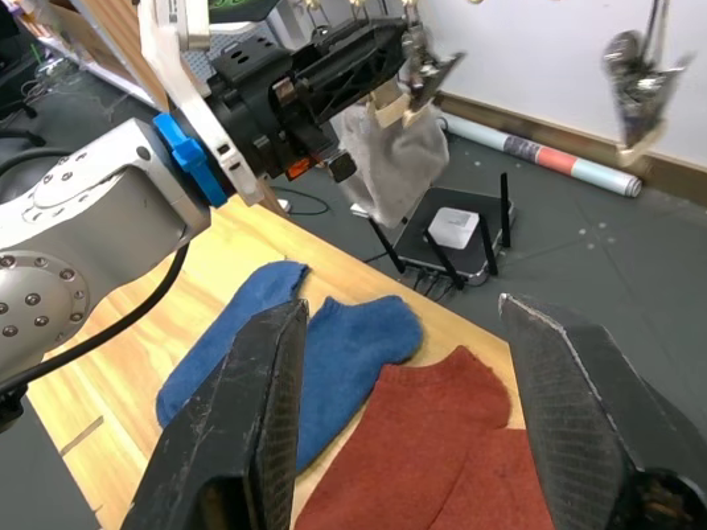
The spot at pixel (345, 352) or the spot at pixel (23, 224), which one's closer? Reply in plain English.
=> The nearer one is the spot at pixel (23, 224).
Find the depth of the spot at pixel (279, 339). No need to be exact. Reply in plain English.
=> I'd say 8 cm.
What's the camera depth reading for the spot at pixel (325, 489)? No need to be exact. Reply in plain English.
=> The camera is 34 cm from the spot at pixel (325, 489).
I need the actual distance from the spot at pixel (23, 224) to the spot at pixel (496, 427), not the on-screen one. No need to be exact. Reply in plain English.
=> Estimated: 29 cm.
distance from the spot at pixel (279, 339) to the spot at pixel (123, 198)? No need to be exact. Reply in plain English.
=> Around 16 cm.
